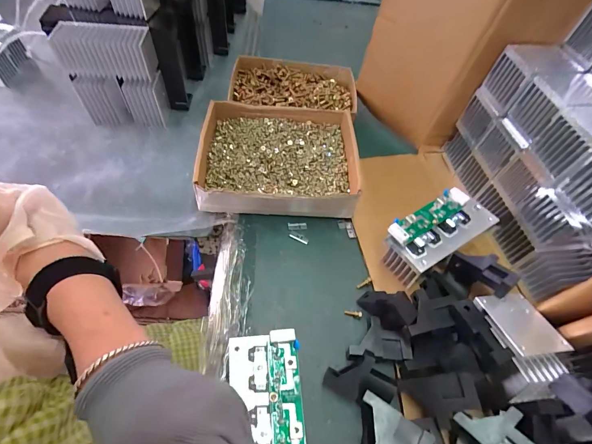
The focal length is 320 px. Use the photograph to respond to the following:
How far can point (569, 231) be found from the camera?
1.162 ft

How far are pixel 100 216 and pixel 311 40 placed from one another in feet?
2.517

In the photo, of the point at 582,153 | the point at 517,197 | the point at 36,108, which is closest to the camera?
the point at 582,153

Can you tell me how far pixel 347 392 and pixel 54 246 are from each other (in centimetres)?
29.6

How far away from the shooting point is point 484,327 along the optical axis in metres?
0.310

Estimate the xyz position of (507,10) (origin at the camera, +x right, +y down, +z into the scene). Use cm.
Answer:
(23.4, -23.4, 37.9)

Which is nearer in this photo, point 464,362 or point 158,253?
point 464,362

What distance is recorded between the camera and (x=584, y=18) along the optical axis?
0.395 metres

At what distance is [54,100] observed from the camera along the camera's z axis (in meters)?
0.569

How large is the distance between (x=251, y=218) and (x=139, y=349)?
0.832ft

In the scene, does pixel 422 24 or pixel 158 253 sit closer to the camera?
pixel 422 24

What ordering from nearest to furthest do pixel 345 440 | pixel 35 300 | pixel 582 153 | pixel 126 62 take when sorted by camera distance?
pixel 35 300, pixel 345 440, pixel 582 153, pixel 126 62

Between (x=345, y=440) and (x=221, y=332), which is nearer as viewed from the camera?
(x=345, y=440)

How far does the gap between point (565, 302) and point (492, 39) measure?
1.013 ft

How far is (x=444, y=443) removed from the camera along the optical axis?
278 millimetres

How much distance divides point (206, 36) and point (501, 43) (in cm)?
49.9

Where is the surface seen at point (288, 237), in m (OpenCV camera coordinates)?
(-0.011, 0.022, 0.417)

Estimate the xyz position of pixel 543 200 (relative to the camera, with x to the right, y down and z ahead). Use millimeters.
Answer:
(276, -23, 370)

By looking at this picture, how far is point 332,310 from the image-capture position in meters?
0.365

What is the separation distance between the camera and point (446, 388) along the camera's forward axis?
0.283 meters

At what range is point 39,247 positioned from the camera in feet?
0.821

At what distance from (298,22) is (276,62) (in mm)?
387

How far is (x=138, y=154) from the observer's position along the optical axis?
19.32 inches
